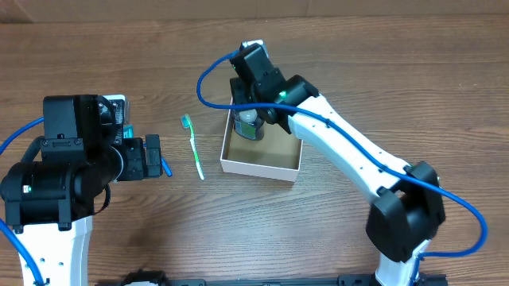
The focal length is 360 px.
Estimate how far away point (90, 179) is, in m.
0.396
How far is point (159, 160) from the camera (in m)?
0.564
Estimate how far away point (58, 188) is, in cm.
36.4
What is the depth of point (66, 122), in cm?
41.5
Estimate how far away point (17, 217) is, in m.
0.362
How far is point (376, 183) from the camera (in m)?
0.459
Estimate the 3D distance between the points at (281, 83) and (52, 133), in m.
0.349
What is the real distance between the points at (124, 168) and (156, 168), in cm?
5.0
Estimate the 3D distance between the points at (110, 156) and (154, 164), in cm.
8.2
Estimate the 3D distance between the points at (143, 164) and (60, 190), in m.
0.184
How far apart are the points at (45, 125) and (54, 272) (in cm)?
16.2
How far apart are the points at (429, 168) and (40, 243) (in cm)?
44.7
